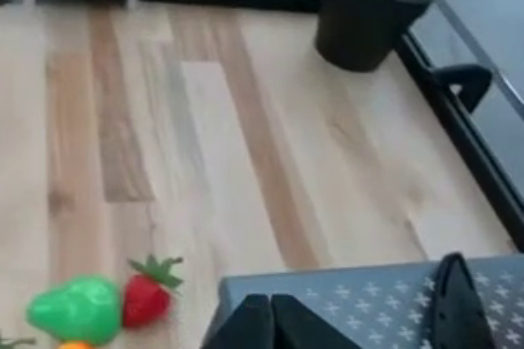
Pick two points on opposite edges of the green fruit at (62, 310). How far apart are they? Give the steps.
True size ≈ 6.1 cm
Endpoints: (26, 310), (120, 310)
Size in pixels = 120 − 26 = 94 px
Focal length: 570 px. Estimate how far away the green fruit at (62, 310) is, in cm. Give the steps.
Distance from the camera = focal length × true size / size in pixels = 570 × 6.1 / 94 = 37.0 cm
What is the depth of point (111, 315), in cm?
36.5
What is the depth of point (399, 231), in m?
0.488
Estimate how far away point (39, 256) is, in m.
0.400
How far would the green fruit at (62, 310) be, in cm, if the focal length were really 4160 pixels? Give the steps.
Distance from the camera = focal length × true size / size in pixels = 4160 × 6.1 / 94 = 270.0 cm
